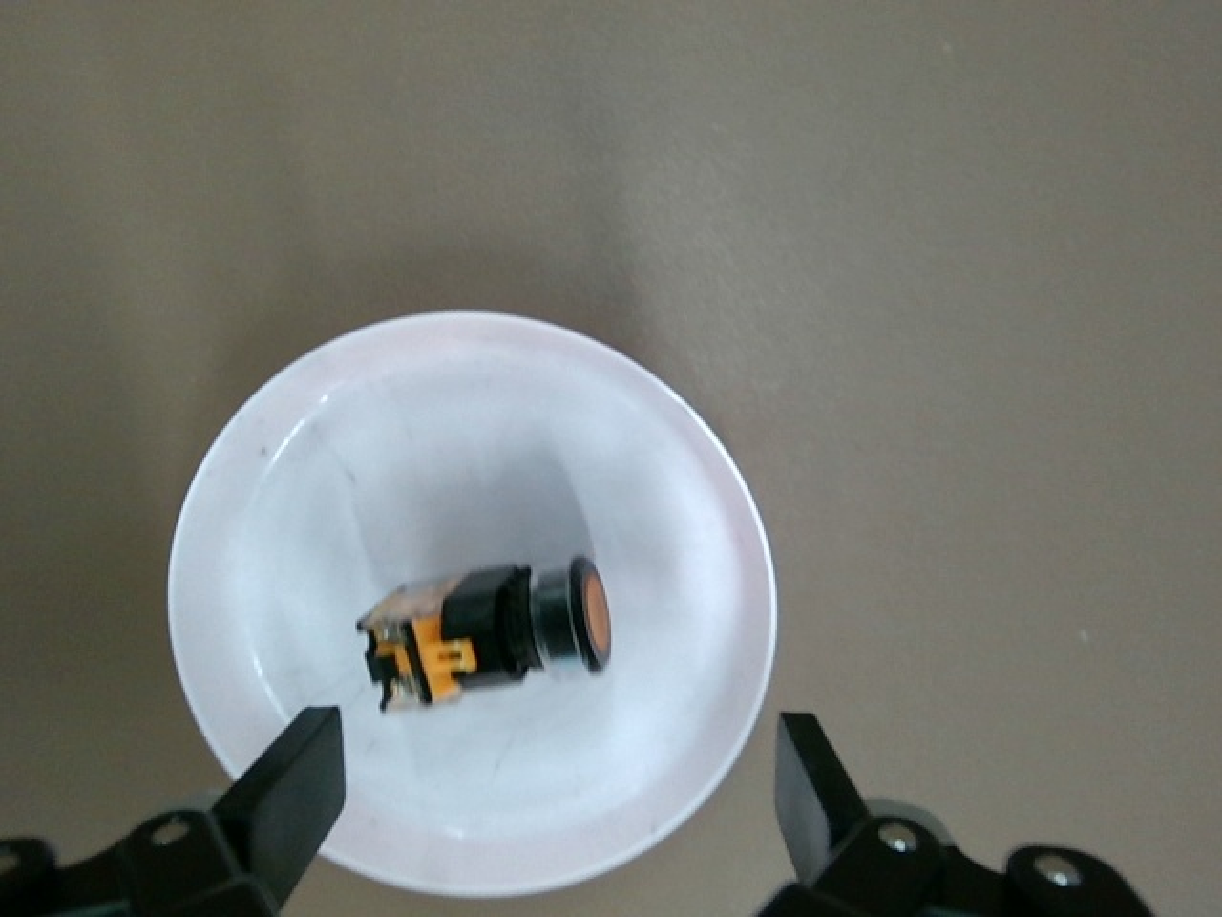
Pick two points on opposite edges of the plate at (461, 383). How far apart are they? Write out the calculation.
Actual size ≈ 18.7 cm
Edge pixels: (245, 405), (705, 801)
Size in the image = sqrt((705 - 245)^2 + (801 - 405)^2) = 607 px
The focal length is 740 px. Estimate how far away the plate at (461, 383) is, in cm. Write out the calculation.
Distance from the camera = focal length * actual size / size in the image = 740 * 18.7 / 607 = 22.8 cm
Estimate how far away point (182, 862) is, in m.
0.100
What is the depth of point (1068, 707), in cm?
25.1
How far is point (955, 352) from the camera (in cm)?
23.4
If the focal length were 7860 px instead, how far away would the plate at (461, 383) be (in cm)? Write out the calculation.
Distance from the camera = focal length * actual size / size in the image = 7860 * 18.7 / 607 = 242.1 cm
